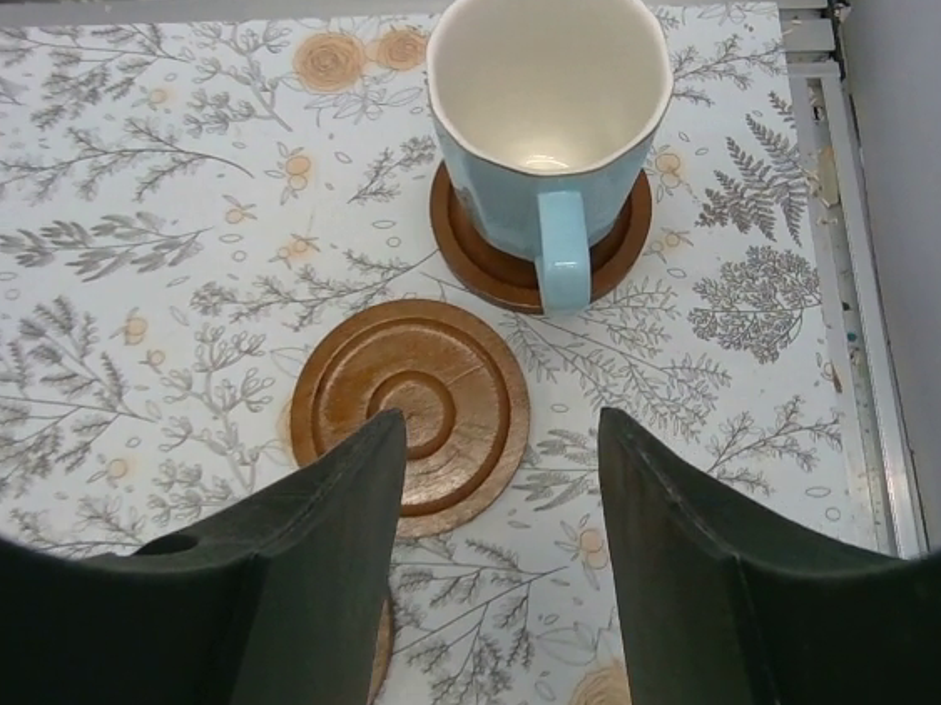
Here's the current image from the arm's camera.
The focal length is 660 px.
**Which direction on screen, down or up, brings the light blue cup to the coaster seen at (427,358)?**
down

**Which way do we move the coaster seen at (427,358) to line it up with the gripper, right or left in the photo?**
right

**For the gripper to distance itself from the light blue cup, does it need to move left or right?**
left

